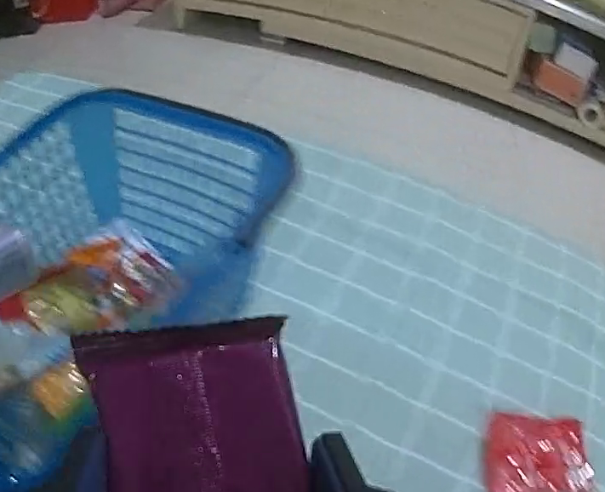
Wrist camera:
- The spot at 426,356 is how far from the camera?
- Roughly 37.2 cm
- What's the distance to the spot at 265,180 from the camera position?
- Roughly 31.8 cm
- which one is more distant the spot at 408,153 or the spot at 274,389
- The spot at 408,153
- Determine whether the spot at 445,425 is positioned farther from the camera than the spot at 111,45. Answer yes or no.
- No
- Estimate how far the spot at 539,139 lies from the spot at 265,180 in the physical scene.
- Roughly 143.0 cm
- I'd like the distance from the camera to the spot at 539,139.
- Roughly 148.5 cm
